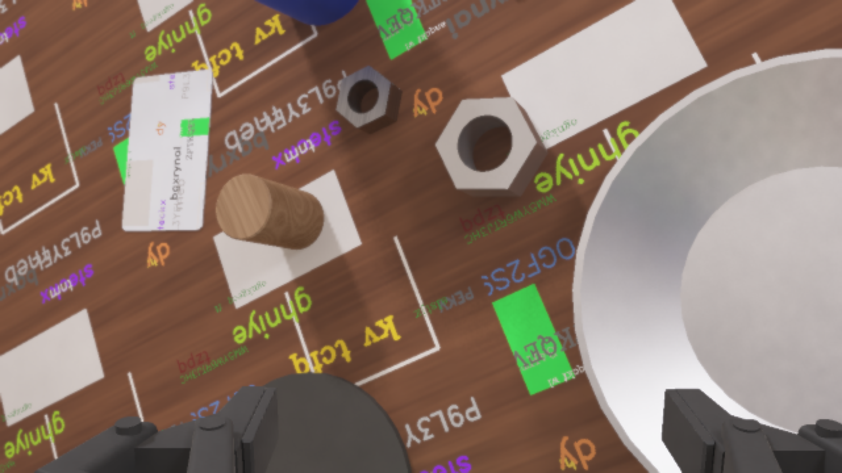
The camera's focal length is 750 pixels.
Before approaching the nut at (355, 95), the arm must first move 42 millimetres left and 58 millimetres up.
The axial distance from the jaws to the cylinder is 169 millimetres.
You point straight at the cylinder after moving 76 millimetres left and 10 millimetres up.
